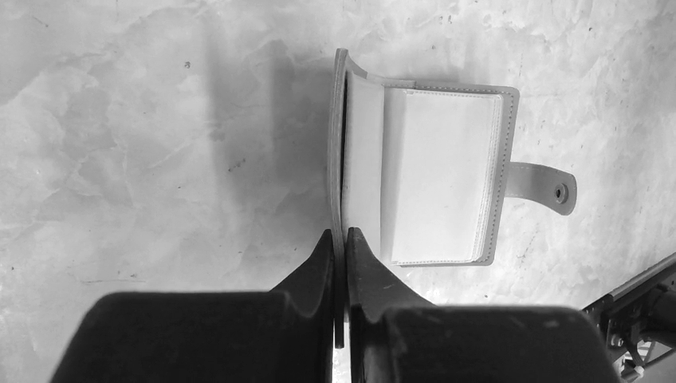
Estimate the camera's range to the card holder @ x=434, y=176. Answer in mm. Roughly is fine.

179 millimeters

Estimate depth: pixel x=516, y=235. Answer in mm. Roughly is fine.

267 millimeters

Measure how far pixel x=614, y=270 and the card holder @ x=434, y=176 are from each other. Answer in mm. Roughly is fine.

321 millimeters

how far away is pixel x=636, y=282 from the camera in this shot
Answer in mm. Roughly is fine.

396 millimeters

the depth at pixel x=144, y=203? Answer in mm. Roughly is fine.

138 millimeters

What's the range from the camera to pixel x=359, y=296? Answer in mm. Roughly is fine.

79 millimeters

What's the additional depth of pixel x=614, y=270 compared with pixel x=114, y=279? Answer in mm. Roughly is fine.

229 millimeters

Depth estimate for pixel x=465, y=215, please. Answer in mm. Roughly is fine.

188 millimeters

